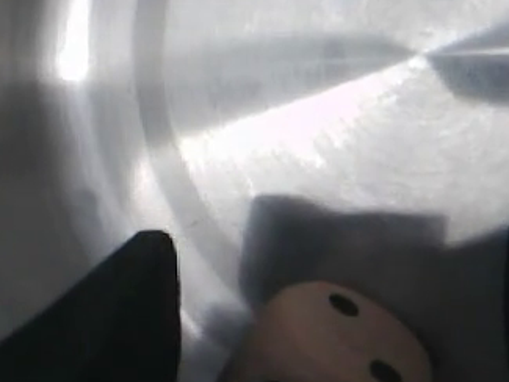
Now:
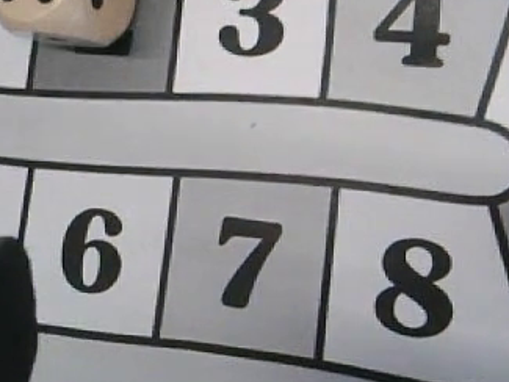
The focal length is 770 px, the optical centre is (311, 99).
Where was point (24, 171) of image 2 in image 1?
out of view
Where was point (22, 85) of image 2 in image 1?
out of view
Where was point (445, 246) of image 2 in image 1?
out of view
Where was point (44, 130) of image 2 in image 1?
out of view
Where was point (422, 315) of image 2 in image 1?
out of view
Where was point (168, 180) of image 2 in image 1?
out of view
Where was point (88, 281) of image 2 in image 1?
out of view
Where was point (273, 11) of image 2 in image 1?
out of view
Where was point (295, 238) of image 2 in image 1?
out of view
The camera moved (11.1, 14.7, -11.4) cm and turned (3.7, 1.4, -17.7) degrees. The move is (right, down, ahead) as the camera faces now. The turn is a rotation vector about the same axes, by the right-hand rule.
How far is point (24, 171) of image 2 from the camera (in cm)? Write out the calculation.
Match in image 1: out of view, so can't triangulate
Depth by eye ≈ 22.5 cm
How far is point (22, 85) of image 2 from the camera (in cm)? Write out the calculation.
Match in image 1: out of view, so can't triangulate
Depth by eye ≈ 22.9 cm
